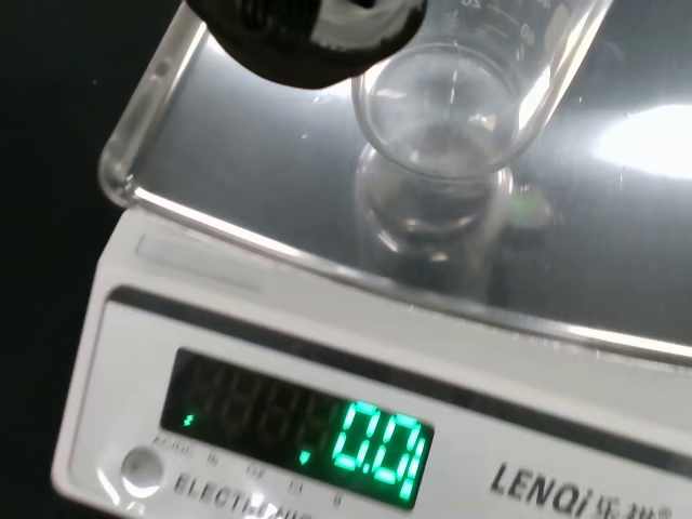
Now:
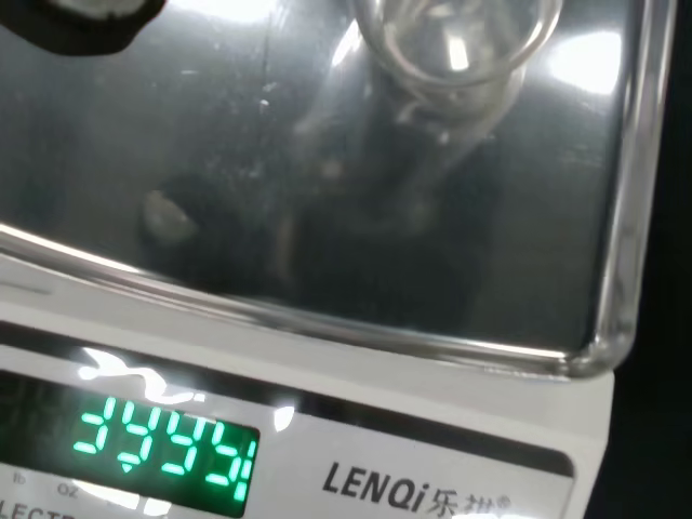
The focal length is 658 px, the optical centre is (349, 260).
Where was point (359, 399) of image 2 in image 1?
[528, 404]
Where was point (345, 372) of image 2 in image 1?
[516, 378]
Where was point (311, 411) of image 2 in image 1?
[484, 410]
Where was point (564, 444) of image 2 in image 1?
out of view
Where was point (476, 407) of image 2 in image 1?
[640, 418]
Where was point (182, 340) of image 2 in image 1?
[369, 339]
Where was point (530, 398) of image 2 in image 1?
out of view
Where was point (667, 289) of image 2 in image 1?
out of view
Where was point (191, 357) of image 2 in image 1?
[376, 355]
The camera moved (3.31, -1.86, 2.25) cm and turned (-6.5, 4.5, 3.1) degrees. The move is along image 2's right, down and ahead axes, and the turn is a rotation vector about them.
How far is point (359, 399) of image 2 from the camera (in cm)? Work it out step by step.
Match in image 1: (528, 404)
Lens distortion: small
With the camera's turn undone = (528, 404) rotated by (6.5, -4.5, -3.1) degrees = (476, 317)
Parallax in x = 476 - 359 = 117 px
Pixels from centre = 476 - 349 = 127 px
Depth = (focal length × move right - pixels from centre × move ahead) / parallax = (658 × 3.31 - 127 × 2.25) / 117 = (2177.98 - 285.75) / 117 = 1892.23 / 117 = 16.2 cm
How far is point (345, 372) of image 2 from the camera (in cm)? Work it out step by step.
Match in image 1: (516, 378)
Lens distortion: small
With the camera's turn undone = (516, 378) rotated by (6.5, -4.5, -3.1) degrees = (464, 293)
Parallax in x = 464 - 345 = 119 px
Pixels from centre = 464 - 349 = 115 px
Depth = (focal length × move right - pixels from centre × move ahead) / parallax = (658 × 3.31 - 115 × 2.25) / 119 = (2177.98 - 258.75) / 119 = 1919.23 / 119 = 16.1 cm
